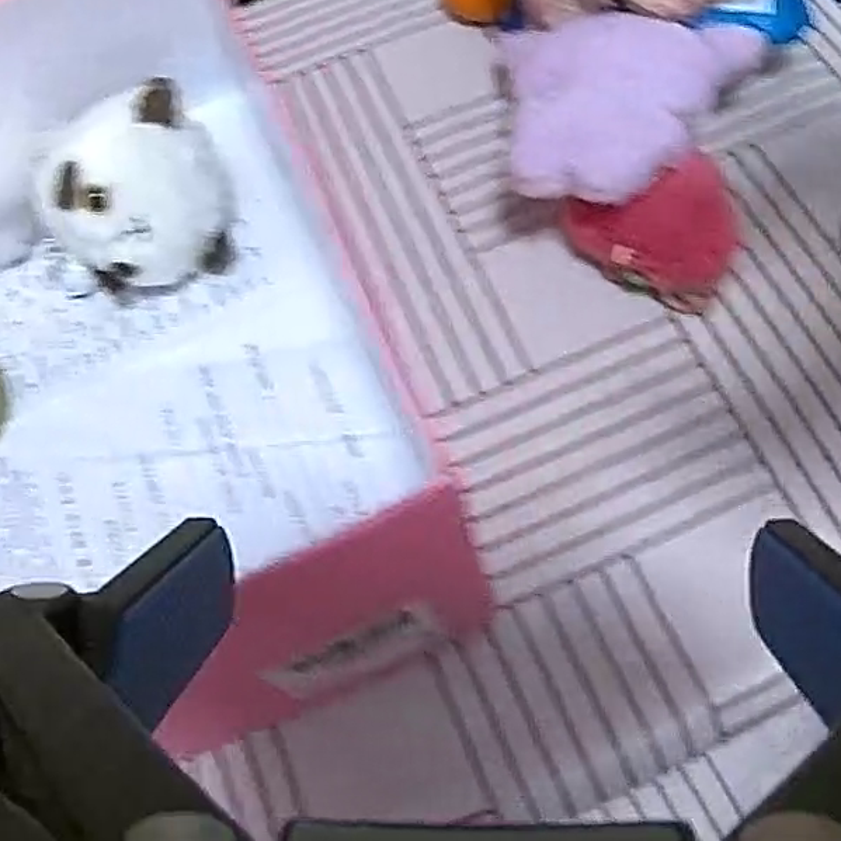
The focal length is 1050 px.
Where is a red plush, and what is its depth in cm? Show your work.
Pixel: (650, 233)
Edge pixels: (637, 193), (685, 307)
Apparent size = sqrt((685 - 637)^2 + (307 - 193)^2) = 124 px
Real size ≈ 4.5 cm
Depth = focal length * real size / apparent size = 1050 * 4.5 / 124 = 38.1 cm
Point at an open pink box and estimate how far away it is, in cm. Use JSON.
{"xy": [327, 621], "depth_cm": 25.9}
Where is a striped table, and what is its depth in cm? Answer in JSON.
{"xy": [750, 492], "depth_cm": 33.6}
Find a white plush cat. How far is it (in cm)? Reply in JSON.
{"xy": [134, 191], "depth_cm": 36.3}
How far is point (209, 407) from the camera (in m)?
0.376
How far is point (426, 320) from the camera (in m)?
0.392
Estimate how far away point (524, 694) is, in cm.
30.6
